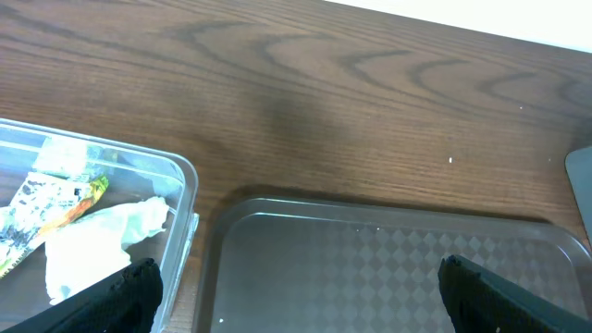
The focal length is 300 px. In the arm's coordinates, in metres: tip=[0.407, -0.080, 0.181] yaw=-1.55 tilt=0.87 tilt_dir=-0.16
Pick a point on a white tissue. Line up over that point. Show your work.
White tissue: at (85, 246)
Where the gripper would land: (251, 284)
Offset right in the image ~ -0.130 m
Offset up in the image ~ 0.025 m
Image right, in the arm's axes = (cos(yaw), sin(yaw)) = (cos(-1.55), sin(-1.55)) = (0.021, -1.000)
Image up, in the arm's axes = (-sin(yaw), cos(yaw)) = (1.000, 0.021)
Move = offset right * image right + offset up * image up = -0.130 * (0.021, -1.000) + 0.025 * (1.000, 0.021) = (0.022, 0.131) m
Target = tip + move = (0.407, -0.080) + (0.022, 0.131) = (0.429, 0.051) m
Distance to move = sqrt(0.022**2 + 0.131**2) = 0.133 m
Lined up before the move (within 0.02 m)? 0.133 >= 0.02, so no
